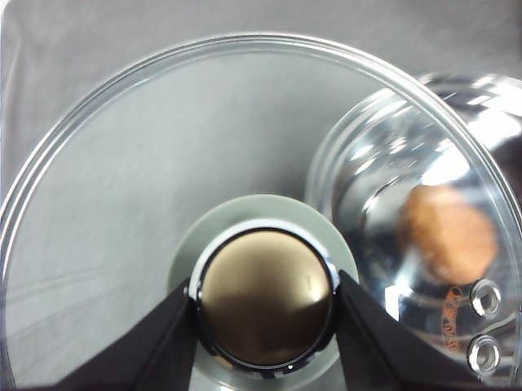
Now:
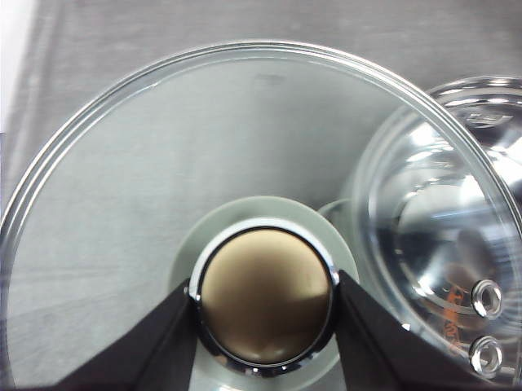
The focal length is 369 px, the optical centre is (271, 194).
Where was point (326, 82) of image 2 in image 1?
[285, 97]
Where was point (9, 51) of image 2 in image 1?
out of view
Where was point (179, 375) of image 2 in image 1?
on the gripper
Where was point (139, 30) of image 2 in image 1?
[101, 68]
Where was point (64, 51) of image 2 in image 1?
[30, 97]
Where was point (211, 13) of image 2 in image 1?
[168, 44]
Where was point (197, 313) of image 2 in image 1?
on the gripper
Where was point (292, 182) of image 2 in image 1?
hidden
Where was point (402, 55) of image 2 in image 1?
hidden
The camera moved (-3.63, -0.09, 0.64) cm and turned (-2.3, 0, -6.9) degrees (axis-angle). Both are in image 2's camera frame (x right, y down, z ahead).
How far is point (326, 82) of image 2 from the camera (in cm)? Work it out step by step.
Match in image 1: (285, 97)
Lens distortion: small
Without the rotation = (285, 97) rotated by (2.3, 0, 6.9) degrees = (298, 83)
Shift in x = 298 − 326 = -28 px
Pixels from centre = 298 − 271 = 27 px
Depth = (focal length × move right − pixels from centre × move ahead) / shift = (369 × (-3.63) − 27 × 0.64) / (-28) = (-1339.47 − 17.28) / (-28) = -1356.75 / (-28) = 48.5 cm
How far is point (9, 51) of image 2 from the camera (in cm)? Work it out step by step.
Match in image 1: out of view, so can't triangulate
Depth ≈ 54.1 cm
